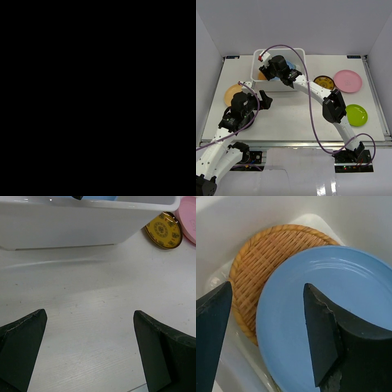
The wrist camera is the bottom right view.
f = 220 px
Question: What's the approach-axis offset to the woven plate at [264, 257] from the fingertips? Answer in a sentence.
Answer: That'd be 10 cm.

Question: If I wanted my jaws lined up with the woven plate at [264, 257], how far would I slide sideways? Reply in plain English.
Answer: 1 cm to the left to line up with the woven plate at [264, 257].

